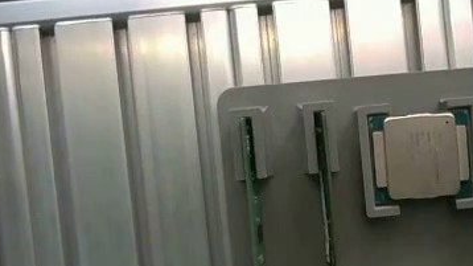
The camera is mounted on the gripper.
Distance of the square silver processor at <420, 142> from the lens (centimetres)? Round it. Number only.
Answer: 27
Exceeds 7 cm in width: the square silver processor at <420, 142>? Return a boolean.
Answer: False
